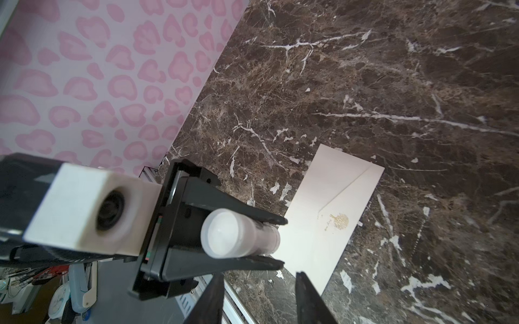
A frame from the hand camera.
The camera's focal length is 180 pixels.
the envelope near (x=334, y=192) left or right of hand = right
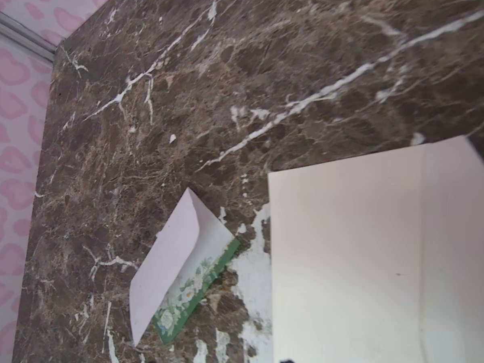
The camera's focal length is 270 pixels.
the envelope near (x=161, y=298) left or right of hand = left
